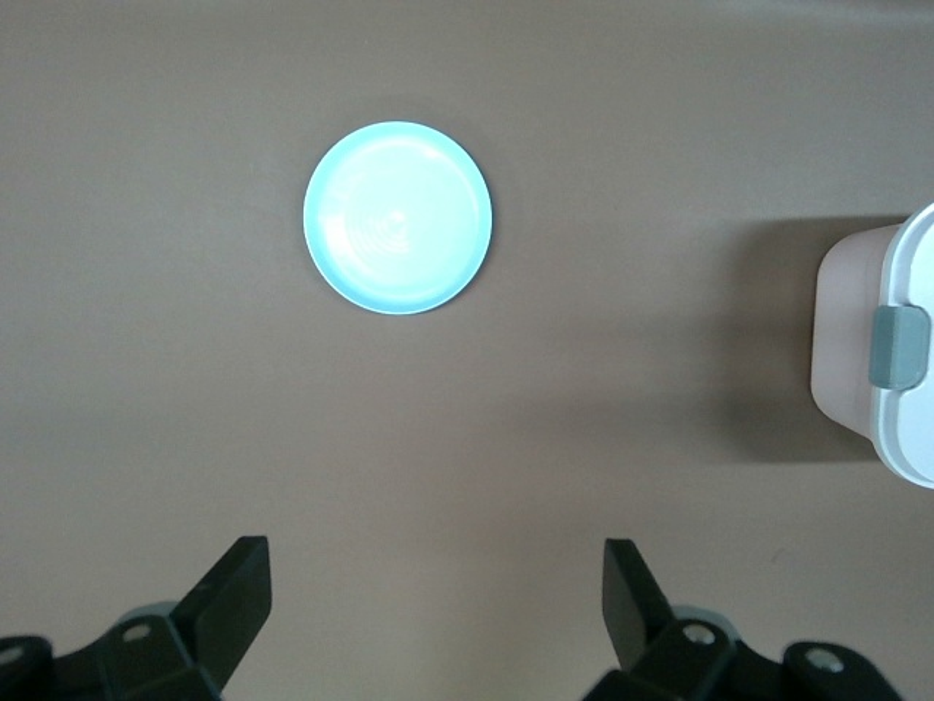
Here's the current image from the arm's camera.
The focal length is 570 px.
The light blue plate seen at (397,200) less wide than 10 centimetres?
A) Yes
B) No
B) No

I want to know how far the light blue plate seen at (397,200) is from the camera.
A) 552.1 centimetres
B) 258.1 centimetres
C) 56.4 centimetres
D) 120.7 centimetres
C) 56.4 centimetres

